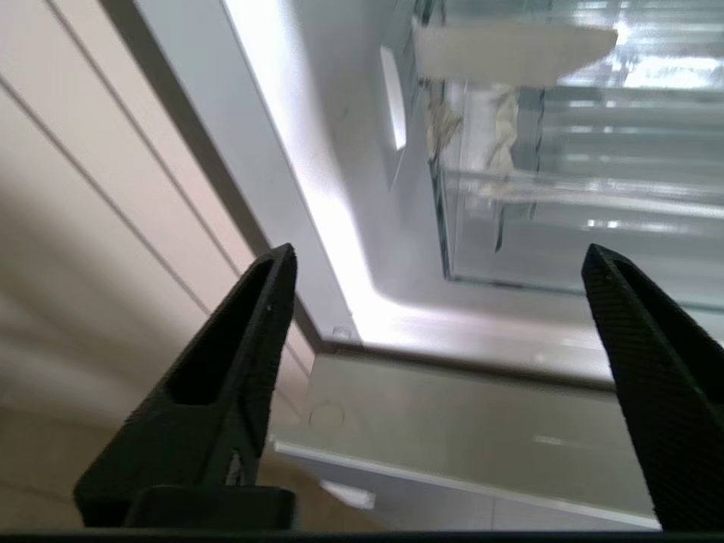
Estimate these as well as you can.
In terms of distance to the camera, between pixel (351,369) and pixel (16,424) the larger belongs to pixel (16,424).
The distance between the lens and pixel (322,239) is 228 mm.
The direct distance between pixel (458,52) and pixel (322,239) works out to 103 mm.
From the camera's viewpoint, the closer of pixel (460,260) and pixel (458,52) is pixel (458,52).
